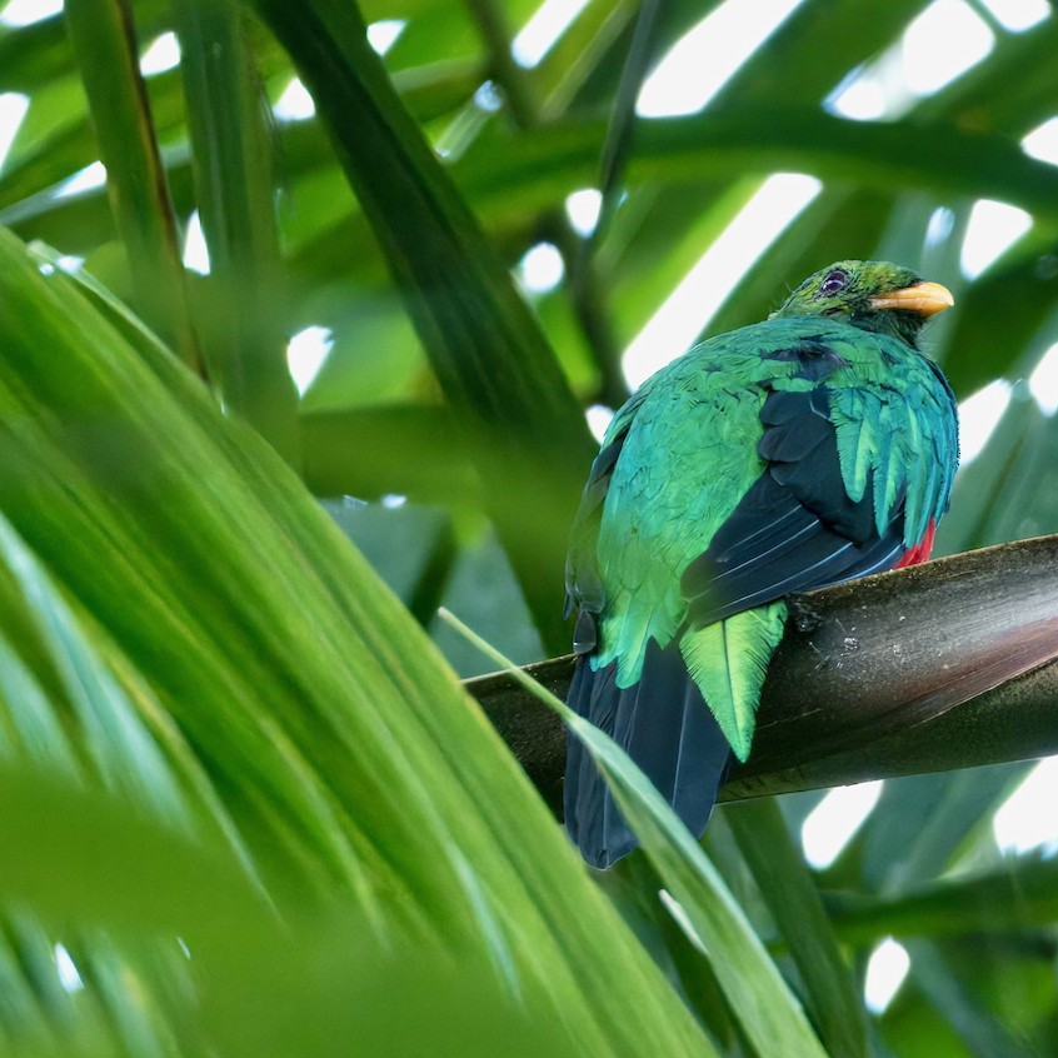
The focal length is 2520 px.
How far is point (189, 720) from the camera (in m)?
0.493
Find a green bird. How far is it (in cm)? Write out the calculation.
Location: (743, 523)
Edges: (568, 828), (901, 270)
Span in pixels = √((901 − 568)² + (828 − 270)²) = 650 px
Real span ≈ 28.0 cm
Distance from the camera = focal length × real span / span in pixels = 2520 × 28.0 / 650 = 108.6 cm
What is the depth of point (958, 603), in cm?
70.0
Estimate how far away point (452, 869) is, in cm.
48.3
